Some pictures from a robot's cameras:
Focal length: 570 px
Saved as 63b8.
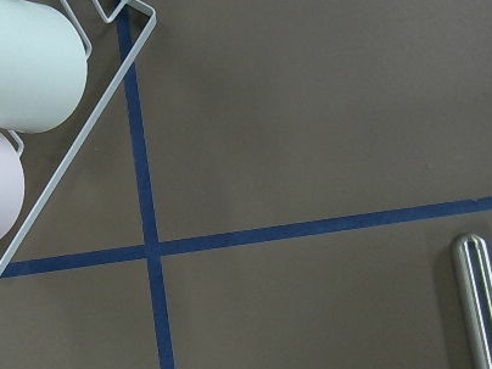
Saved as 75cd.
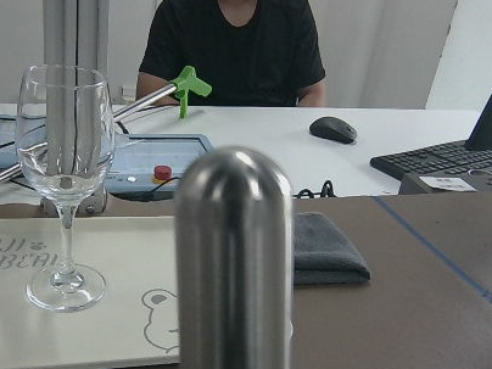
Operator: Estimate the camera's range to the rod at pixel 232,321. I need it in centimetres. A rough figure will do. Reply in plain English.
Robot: From the lens, the rod at pixel 232,321 is about 9 cm away.
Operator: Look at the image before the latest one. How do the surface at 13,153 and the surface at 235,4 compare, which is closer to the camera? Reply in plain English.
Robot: Of the surface at 13,153 and the surface at 235,4, the lower depth value goes to the surface at 13,153.
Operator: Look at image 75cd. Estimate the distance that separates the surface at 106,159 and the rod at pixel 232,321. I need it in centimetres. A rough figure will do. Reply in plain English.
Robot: The vector from the surface at 106,159 to the rod at pixel 232,321 has a length of 36 cm.
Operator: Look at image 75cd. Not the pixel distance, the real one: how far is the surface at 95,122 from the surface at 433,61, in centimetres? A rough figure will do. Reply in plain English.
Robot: The surface at 433,61 lies at a distance from the surface at 95,122 of about 211 cm.
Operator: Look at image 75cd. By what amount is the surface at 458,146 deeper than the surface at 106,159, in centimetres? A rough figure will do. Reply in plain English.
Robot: Behind the surface at 106,159, at a greater camera distance, sits the surface at 458,146, by 91 cm.
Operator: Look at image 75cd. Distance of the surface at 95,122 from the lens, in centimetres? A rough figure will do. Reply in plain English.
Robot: The z-distance from the camera to the surface at 95,122 is 41 cm.
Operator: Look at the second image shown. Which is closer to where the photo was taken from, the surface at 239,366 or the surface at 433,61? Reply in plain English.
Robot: Weighing the surface at 239,366 against the surface at 433,61 for camera distance, the nearer is the surface at 239,366.
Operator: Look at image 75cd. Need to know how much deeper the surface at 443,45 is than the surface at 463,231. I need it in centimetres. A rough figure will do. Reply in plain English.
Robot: The surface at 443,45 sits deeper in the scene than the surface at 463,231, by 151 cm.
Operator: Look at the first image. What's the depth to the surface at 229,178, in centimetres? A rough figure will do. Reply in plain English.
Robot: The picture puts the surface at 229,178 at a depth of 41 cm.
